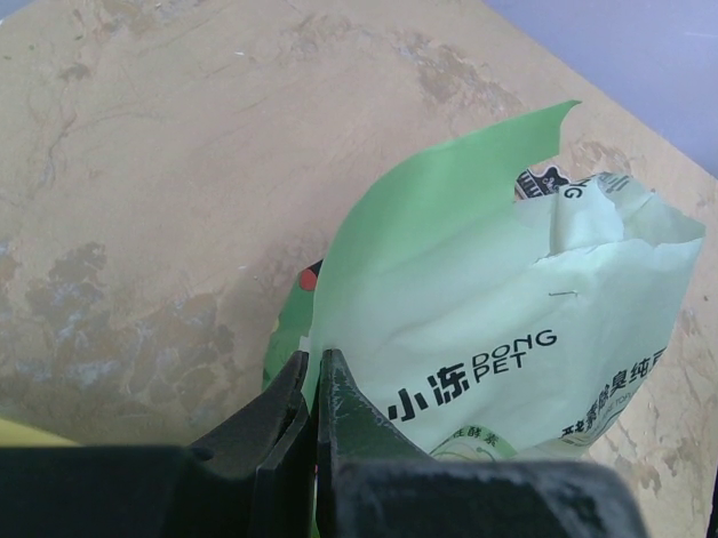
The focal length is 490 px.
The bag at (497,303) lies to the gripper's right.
